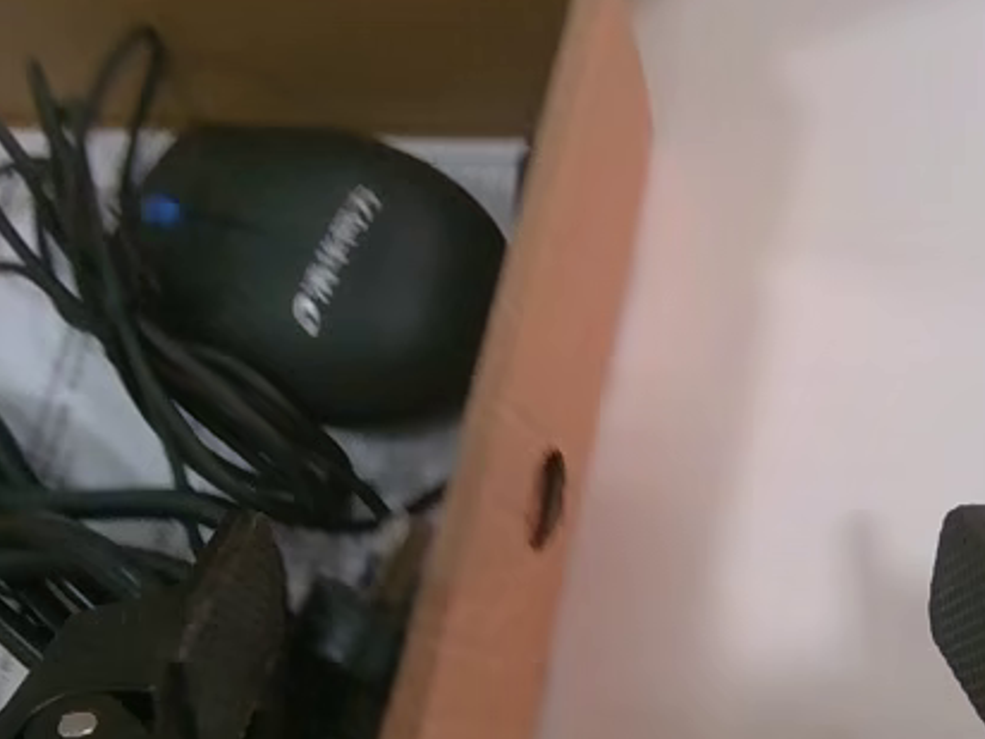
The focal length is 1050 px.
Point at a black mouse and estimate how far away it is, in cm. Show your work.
Location: (321, 249)
Endpoints: (276, 382), (347, 133)
Span in pixels = sqrt((347 - 276)^2 + (382 - 133)^2) = 259 px
Real span ≈ 5.4 cm
Distance = focal length * real span / span in pixels = 1050 * 5.4 / 259 = 21.9 cm
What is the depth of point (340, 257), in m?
0.202
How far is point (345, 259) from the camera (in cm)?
20.1
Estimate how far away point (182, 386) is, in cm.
20.6
